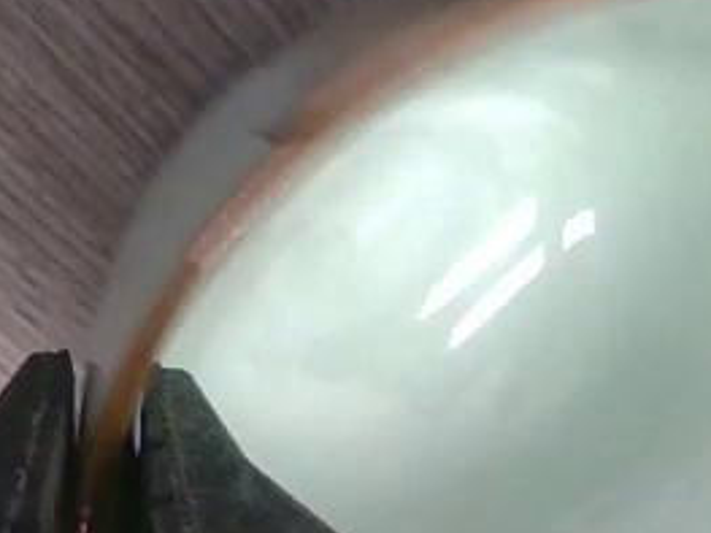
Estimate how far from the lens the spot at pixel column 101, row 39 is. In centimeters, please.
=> 16.7 centimeters
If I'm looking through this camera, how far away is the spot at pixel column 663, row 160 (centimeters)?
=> 17.0 centimeters
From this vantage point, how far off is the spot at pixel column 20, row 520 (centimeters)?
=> 8.8 centimeters
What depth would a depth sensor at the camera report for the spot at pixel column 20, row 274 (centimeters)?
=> 17.6 centimeters
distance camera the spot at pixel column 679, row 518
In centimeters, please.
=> 18.5 centimeters
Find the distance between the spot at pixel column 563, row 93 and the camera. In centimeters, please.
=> 16.3 centimeters
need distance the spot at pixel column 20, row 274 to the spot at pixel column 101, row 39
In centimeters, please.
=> 3.9 centimeters
